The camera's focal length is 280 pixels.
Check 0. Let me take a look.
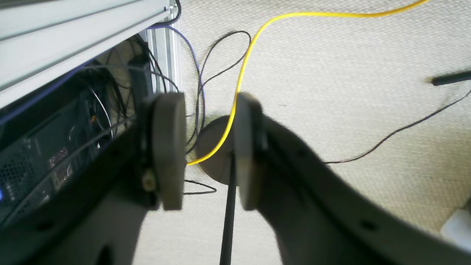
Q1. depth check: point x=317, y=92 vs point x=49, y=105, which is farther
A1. Point x=317, y=92

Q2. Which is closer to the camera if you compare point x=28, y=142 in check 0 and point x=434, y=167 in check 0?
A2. Point x=28, y=142 in check 0

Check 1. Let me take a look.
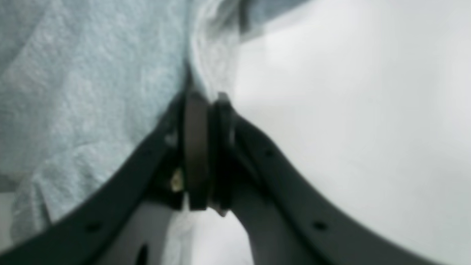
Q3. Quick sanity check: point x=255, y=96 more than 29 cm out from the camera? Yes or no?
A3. No

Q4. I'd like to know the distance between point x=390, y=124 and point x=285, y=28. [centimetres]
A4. 6.1 cm

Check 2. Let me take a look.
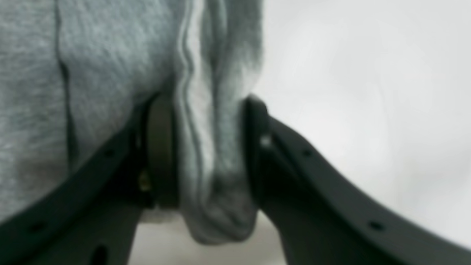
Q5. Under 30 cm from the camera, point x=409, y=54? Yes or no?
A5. Yes

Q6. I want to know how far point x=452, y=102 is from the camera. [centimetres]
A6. 14.2 cm

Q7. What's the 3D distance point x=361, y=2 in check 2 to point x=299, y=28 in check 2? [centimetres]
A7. 3.1 cm

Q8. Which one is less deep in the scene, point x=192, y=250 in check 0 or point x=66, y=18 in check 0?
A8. Point x=66, y=18 in check 0

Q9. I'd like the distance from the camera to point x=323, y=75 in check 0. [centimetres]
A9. 67.5 cm

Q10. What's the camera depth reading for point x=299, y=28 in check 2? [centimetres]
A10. 13.9 cm

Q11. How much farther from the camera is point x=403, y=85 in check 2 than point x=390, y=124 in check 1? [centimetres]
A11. 2.1 cm

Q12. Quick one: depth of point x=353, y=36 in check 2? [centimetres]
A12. 13.9 cm

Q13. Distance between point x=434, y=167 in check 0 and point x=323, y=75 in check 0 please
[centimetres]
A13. 40.5 cm

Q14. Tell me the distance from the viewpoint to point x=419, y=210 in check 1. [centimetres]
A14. 12.0 cm

